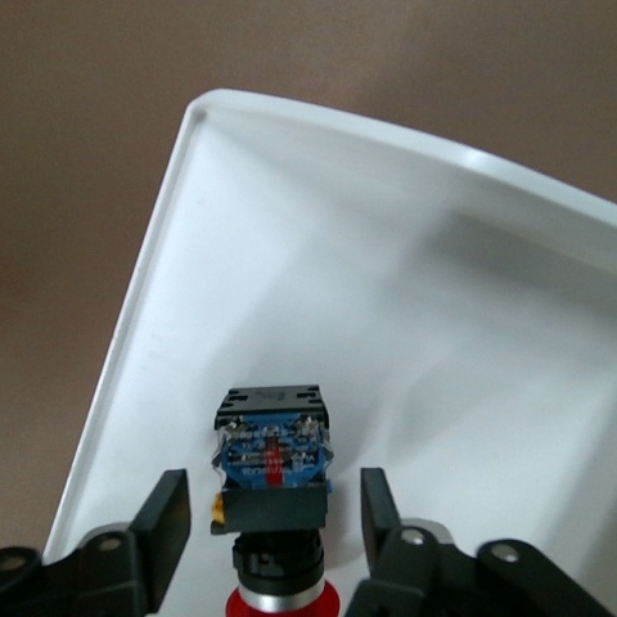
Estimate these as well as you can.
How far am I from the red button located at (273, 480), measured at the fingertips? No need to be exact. Roughly 2 cm
